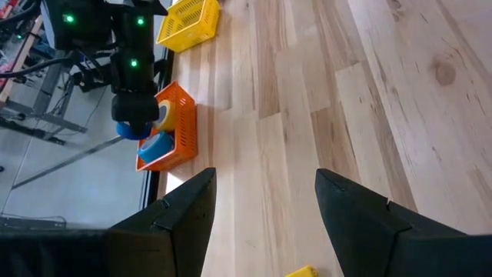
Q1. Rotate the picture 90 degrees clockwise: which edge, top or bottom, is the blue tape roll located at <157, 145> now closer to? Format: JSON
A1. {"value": "top"}

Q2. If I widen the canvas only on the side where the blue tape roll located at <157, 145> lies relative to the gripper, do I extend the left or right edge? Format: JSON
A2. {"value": "left"}

